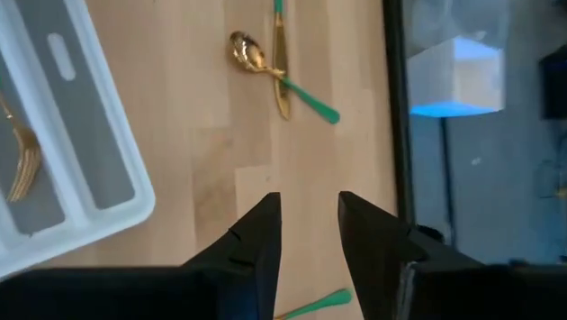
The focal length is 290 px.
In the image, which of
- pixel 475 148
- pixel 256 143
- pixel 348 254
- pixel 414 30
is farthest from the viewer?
pixel 475 148

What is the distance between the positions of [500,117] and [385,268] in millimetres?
2472

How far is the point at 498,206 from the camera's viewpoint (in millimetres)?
1985

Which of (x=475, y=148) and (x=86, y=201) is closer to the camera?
(x=86, y=201)

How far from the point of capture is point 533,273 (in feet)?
0.119

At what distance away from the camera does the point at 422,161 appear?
1702mm

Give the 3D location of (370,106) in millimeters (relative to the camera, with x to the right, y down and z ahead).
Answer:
(125, -77, 425)

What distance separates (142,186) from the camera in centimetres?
28.9

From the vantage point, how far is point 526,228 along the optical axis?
83.10 inches

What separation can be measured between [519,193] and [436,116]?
3.250 feet

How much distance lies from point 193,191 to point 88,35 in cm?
18.1

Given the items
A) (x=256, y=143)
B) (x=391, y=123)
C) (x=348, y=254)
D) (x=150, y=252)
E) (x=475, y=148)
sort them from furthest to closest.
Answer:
(x=475, y=148) > (x=391, y=123) > (x=256, y=143) > (x=150, y=252) > (x=348, y=254)

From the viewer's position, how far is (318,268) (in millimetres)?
380

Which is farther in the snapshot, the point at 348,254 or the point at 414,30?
the point at 414,30

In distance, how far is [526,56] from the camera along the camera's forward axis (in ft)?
7.214

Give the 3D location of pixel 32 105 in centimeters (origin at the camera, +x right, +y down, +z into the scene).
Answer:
(-21.8, -4.7, 25.3)

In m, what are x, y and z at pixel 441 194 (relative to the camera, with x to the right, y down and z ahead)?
(0.944, 0.205, 1.761)

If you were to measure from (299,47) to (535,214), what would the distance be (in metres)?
2.610

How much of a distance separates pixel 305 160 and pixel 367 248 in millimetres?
299

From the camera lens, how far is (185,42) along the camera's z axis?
32.0 centimetres

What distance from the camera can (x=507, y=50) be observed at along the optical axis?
210.5 cm

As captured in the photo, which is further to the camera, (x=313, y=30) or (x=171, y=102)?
(x=313, y=30)

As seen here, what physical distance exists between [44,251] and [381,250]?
297 millimetres
